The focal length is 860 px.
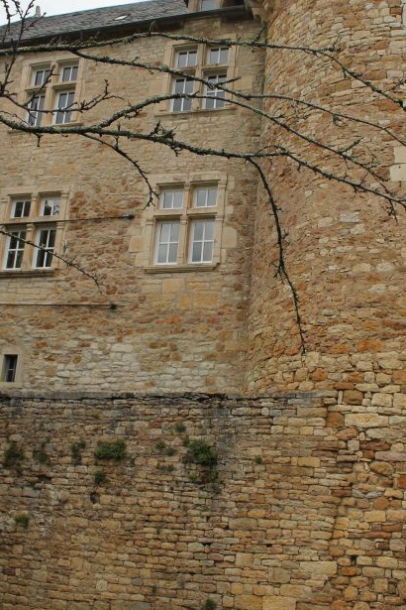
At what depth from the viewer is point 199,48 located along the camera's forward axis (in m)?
17.0

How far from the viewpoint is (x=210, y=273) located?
49.3 feet

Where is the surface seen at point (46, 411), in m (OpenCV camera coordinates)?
(-2.28, 1.53, 12.81)

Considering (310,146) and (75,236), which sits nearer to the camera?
(310,146)

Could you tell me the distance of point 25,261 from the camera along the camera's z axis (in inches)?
661

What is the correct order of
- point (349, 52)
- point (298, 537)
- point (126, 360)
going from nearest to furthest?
point (298, 537) → point (349, 52) → point (126, 360)

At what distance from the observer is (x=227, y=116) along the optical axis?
52.8 ft

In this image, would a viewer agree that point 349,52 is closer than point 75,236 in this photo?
Yes

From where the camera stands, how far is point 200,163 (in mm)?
15906

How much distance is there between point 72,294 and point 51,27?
770 centimetres

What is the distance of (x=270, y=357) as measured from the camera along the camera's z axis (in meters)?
12.5

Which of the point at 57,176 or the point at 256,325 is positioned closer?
the point at 256,325

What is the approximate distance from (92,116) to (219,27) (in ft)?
10.2

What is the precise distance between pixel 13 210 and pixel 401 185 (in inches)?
339

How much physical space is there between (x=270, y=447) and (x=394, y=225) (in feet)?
11.2

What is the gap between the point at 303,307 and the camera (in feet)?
39.4

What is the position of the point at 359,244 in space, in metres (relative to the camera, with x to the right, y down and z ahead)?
(2.16, -0.83, 11.78)

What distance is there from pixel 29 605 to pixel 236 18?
1123cm

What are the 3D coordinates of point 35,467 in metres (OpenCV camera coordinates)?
(-2.37, 2.28, 12.54)

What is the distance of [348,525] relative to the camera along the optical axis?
10.7 meters

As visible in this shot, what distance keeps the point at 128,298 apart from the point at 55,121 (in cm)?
536

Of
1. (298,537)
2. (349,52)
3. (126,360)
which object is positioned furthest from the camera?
(126,360)

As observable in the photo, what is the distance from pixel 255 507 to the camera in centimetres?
1110
